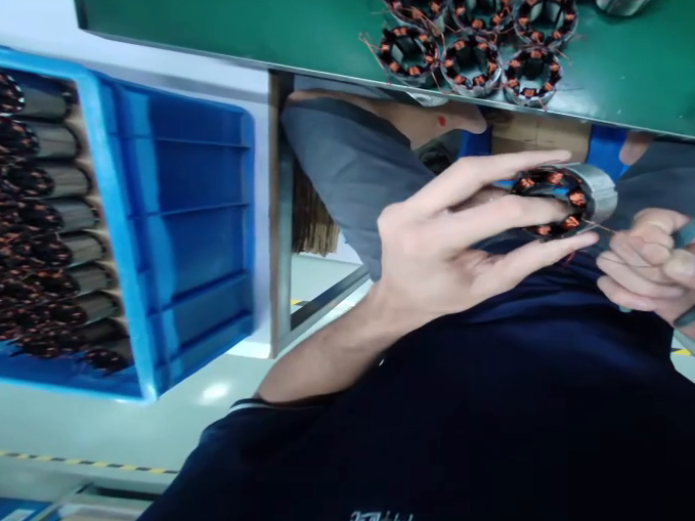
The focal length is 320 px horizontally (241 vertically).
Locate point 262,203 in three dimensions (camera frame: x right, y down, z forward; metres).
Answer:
(-0.108, -0.109, 0.546)

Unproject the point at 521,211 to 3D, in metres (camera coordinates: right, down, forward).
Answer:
(0.075, -0.030, 0.131)

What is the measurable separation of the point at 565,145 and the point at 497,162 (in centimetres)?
93.6

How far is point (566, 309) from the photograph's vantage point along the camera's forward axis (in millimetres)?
279

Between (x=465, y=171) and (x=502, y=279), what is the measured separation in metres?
0.081

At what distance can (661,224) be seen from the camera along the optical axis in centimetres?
11.1

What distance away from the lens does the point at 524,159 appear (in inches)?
5.38

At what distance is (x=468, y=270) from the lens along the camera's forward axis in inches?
6.75

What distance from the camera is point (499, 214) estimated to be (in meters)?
0.136

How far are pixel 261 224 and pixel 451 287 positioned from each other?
1.421 ft

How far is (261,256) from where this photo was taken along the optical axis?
23.54 inches

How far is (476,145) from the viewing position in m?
0.879

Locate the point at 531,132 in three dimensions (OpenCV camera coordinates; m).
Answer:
(0.517, -0.522, 0.832)

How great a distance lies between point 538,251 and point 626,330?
209 mm

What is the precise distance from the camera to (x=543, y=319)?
289mm

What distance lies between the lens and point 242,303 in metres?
0.647
